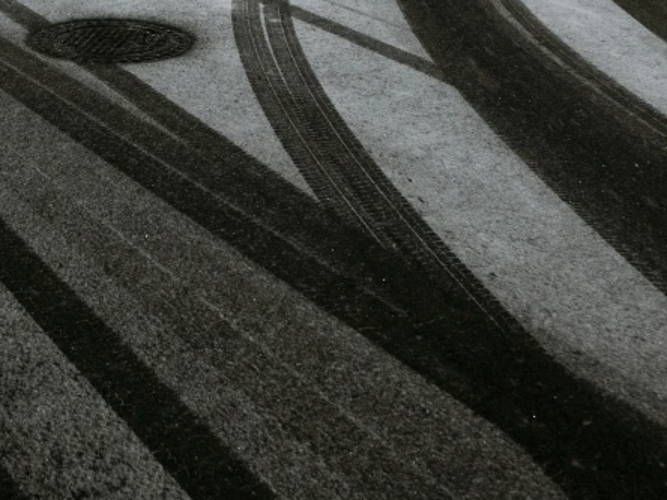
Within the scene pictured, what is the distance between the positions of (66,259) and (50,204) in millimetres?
471

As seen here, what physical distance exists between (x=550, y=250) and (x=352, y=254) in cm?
85

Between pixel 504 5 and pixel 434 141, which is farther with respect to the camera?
pixel 504 5

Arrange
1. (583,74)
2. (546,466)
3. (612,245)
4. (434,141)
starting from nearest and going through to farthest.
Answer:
(546,466)
(612,245)
(434,141)
(583,74)

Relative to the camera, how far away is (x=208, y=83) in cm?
537

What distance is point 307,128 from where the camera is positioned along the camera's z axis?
4862mm

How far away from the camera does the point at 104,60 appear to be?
5557 millimetres

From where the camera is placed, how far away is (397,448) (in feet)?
9.02

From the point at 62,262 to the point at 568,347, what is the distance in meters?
1.90

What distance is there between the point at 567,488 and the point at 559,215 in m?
1.78

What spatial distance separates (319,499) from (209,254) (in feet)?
4.39

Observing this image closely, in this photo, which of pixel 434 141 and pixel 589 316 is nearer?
pixel 589 316

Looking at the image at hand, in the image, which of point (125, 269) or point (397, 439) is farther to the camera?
point (125, 269)

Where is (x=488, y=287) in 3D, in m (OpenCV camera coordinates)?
(0.59, 0.14, 3.60)

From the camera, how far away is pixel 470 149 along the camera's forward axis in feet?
15.7

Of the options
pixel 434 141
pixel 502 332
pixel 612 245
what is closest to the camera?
pixel 502 332

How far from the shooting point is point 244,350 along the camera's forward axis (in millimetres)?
3108

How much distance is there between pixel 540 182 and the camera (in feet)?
14.8

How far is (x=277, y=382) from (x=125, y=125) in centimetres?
222

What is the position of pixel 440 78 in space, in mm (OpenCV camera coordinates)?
(664, -1064, 5734)

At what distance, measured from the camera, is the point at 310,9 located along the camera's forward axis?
22.8ft

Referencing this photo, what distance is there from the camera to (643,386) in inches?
123

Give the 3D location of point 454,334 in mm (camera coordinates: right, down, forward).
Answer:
(419, 292, 3276)
